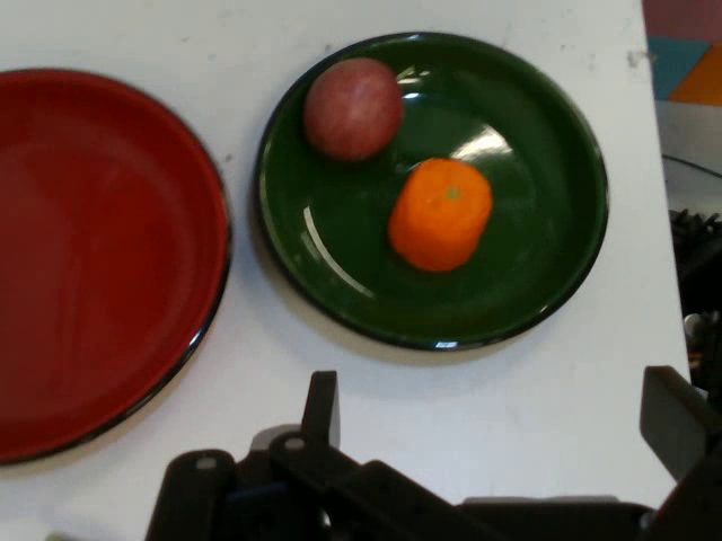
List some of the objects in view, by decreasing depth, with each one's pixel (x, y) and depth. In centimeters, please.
1. green plate: [323, 220], 45.0 cm
2. red plate: [115, 228], 43.9 cm
3. dark red round fruit: [353, 111], 42.4 cm

